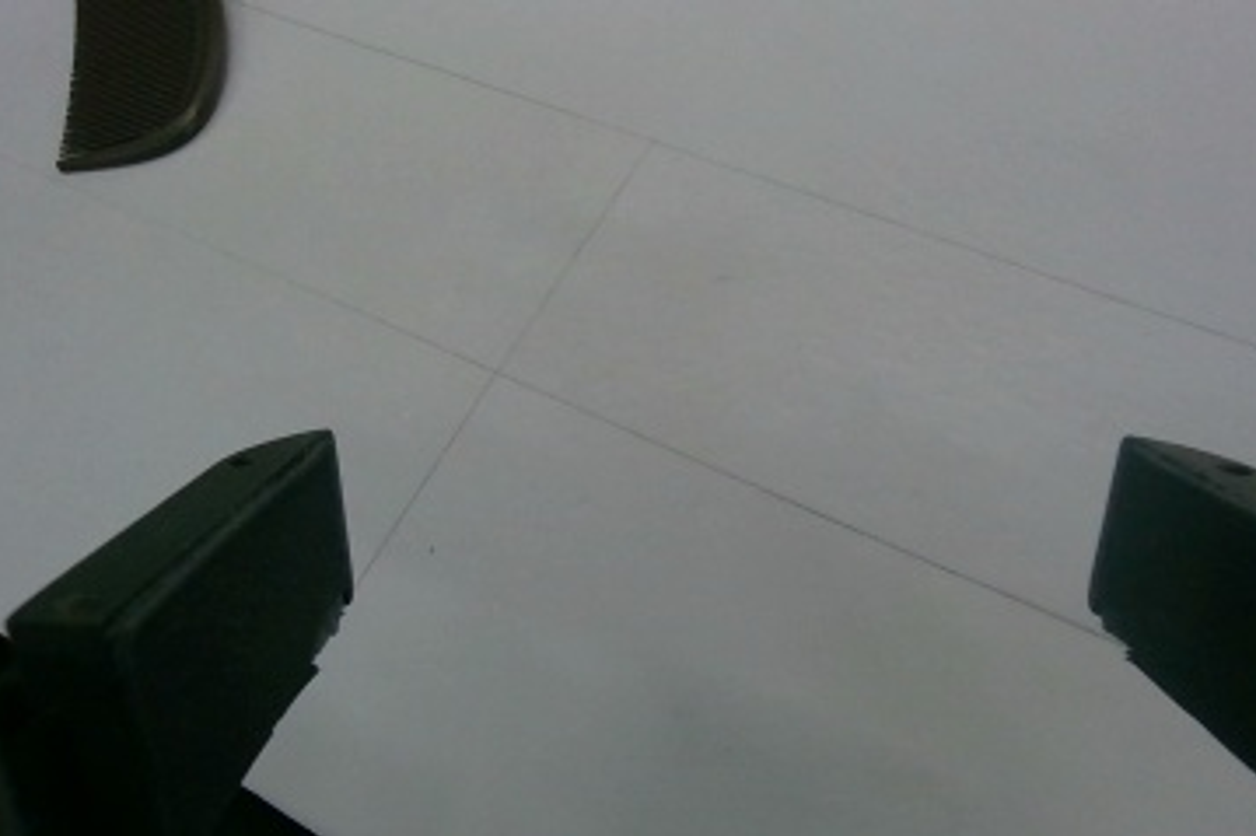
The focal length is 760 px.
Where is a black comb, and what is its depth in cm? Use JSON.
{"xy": [148, 43], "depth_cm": 25.5}
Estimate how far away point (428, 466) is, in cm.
19.0
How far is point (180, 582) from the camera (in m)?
0.06
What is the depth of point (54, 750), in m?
0.06
